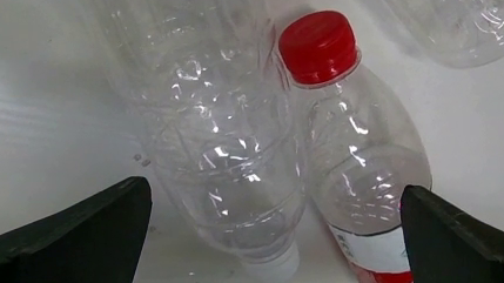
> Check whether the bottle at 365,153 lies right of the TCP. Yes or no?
yes
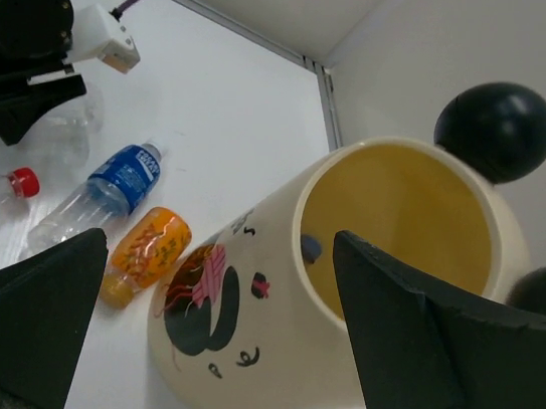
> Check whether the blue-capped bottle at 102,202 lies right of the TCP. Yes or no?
no
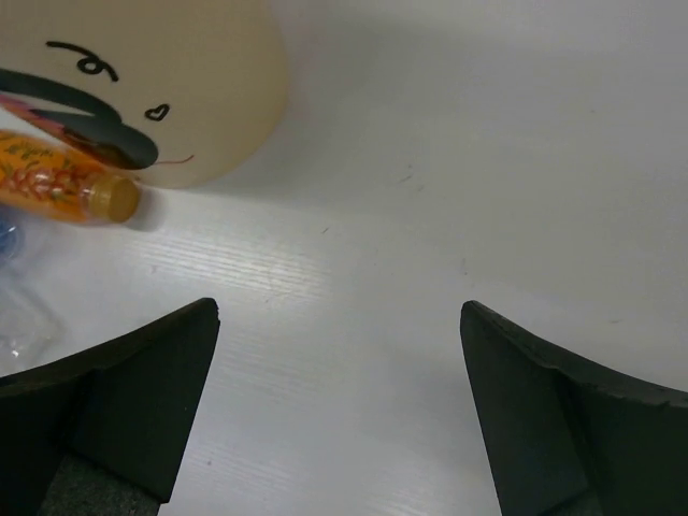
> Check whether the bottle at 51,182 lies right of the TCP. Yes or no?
no
